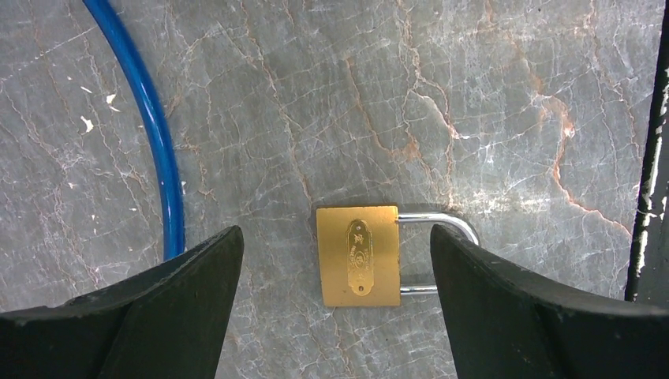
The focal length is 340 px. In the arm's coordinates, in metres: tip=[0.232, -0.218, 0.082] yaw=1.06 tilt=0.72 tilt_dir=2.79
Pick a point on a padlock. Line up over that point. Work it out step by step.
Padlock: at (356, 229)
Going straight down, the gripper lands at: (351, 201)
Error right in the picture ~ 0.003 m
Error up in the picture ~ -0.016 m
Picture right, in the arm's axes = (cos(yaw), sin(yaw)) = (cos(1.06), sin(1.06)) = (0.489, 0.872)
Picture up, in the arm's axes = (-sin(yaw), cos(yaw)) = (-0.872, 0.489)
Move = error right * picture right + error up * picture up = 0.003 * (0.489, 0.872) + (-0.016) * (-0.872, 0.489) = (0.015, -0.005) m
Goal = tip + move = (0.232, -0.218) + (0.015, -0.005) = (0.247, -0.223) m
Distance to move = sqrt(0.015**2 + (-0.005)**2) = 0.016 m
Lined up before the move (within 0.02 m)? 0.016 < 0.02, so yes
